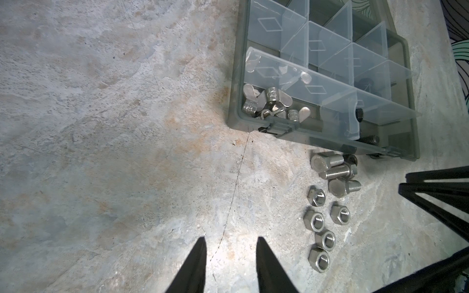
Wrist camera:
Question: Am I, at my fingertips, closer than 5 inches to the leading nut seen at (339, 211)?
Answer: Nope

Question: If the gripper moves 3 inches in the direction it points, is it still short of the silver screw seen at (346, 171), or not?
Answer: Yep

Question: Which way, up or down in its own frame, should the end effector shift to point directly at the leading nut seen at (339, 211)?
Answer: You'd move down.

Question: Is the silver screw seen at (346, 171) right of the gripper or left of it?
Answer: That's right.

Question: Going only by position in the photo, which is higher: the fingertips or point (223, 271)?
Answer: The fingertips are higher in the photo.

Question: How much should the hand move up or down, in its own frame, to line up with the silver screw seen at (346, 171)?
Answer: The gripper should go 1.8 inches down.

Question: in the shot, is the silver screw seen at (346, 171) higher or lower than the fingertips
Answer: The silver screw seen at (346, 171) is higher in the shot.

